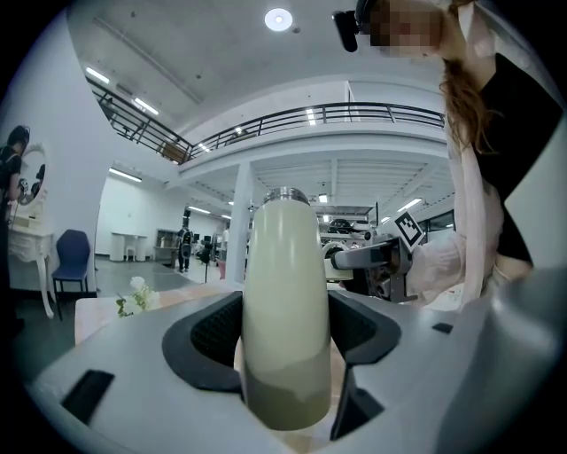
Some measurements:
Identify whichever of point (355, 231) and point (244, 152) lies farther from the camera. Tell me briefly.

The farther one is point (244, 152).

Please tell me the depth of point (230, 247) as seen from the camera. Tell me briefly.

It's 2.09 m away.

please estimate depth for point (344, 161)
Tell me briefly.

2.27 m or so.

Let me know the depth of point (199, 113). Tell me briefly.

Approximately 3.71 m.

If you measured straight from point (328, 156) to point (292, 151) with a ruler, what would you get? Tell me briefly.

Roughly 0.58 m in a straight line.

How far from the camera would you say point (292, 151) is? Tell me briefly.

The camera is 2.00 m from point (292, 151).

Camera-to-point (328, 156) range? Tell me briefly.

About 1.97 m.

